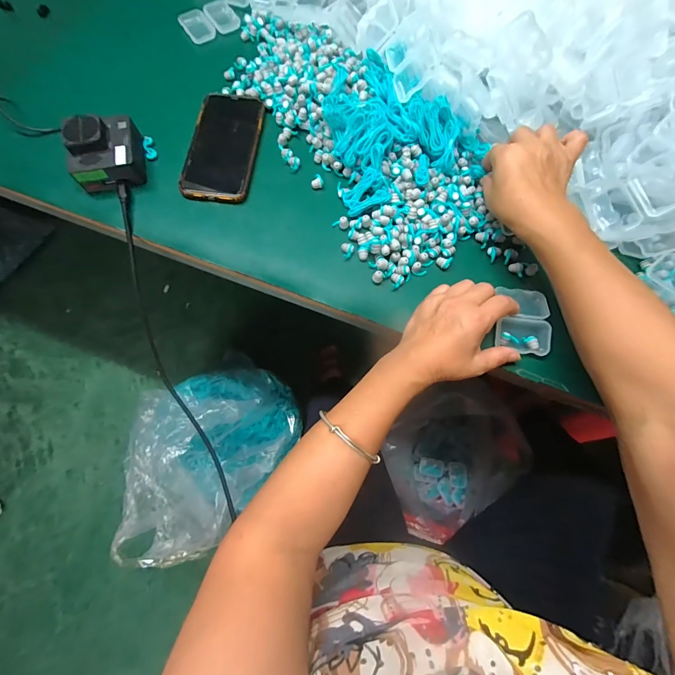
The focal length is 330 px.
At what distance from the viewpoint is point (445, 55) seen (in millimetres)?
384

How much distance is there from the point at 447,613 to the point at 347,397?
17.8 cm

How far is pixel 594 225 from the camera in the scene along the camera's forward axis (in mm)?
388

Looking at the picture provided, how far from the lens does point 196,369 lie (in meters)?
1.061

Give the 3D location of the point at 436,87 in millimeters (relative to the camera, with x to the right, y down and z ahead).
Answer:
(113, -284, 380)

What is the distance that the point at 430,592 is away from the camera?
31.3cm

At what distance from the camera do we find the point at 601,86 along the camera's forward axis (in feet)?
1.264

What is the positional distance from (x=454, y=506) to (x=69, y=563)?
99.5cm

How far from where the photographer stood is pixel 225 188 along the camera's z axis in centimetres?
39.9

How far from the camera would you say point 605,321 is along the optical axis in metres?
0.273

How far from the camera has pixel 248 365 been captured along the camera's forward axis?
103.7cm

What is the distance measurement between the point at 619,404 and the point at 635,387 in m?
0.018

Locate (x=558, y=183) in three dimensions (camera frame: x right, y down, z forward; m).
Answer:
(0.214, -0.150, 0.324)

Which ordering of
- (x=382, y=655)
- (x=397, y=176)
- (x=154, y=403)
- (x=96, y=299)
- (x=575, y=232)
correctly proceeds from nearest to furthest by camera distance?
1. (x=382, y=655)
2. (x=575, y=232)
3. (x=397, y=176)
4. (x=154, y=403)
5. (x=96, y=299)

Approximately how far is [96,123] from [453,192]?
0.409 meters

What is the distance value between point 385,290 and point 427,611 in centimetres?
28.5

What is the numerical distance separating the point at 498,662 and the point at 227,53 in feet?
2.348

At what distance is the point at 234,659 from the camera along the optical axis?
0.579ft

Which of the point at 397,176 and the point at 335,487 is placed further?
the point at 397,176

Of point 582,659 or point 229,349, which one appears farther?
point 229,349

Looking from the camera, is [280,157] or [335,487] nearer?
[335,487]

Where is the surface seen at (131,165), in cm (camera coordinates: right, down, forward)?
(-23.7, -19.9, 38.5)

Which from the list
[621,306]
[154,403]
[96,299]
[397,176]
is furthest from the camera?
[96,299]
